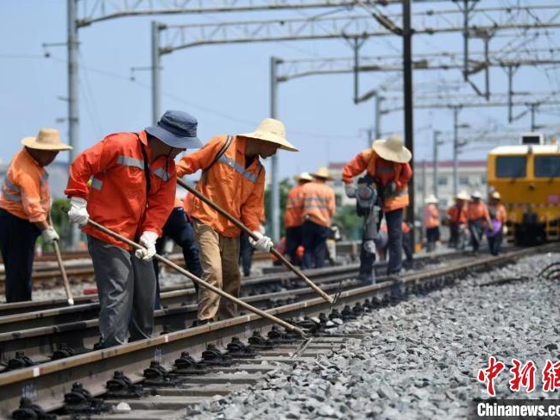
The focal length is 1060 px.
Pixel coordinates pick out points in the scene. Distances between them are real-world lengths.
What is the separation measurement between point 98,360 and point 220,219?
2.80 meters

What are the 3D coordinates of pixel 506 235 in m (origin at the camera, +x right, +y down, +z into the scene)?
(7.05, 0.78, 32.96)

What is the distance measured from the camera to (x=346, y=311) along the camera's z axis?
33.2 ft

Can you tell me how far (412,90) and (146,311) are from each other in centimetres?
1953

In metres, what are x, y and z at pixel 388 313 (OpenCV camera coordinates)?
(1.04, 0.99, 10.19)

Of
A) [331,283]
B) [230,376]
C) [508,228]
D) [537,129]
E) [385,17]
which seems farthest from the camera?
[537,129]

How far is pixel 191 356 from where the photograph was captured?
7.09m

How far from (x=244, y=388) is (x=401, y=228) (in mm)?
7880

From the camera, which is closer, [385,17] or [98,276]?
[98,276]

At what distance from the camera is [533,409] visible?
5.23 metres

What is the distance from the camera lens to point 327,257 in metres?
22.6

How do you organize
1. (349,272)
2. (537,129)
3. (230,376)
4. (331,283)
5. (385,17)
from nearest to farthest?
1. (230,376)
2. (331,283)
3. (349,272)
4. (385,17)
5. (537,129)

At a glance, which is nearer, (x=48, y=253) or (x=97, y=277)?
(x=97, y=277)

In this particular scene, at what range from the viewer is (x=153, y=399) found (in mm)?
5840

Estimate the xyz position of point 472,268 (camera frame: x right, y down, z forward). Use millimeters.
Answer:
(3323, 1013, 18342)

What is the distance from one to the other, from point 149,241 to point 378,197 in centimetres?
678

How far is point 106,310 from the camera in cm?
685

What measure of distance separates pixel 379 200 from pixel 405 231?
7.95 metres

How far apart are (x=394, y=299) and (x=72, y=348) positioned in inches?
195

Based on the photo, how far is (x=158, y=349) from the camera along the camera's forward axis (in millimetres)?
6852

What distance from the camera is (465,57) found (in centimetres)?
3093

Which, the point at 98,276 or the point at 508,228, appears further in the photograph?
the point at 508,228

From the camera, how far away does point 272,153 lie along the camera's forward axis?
344 inches
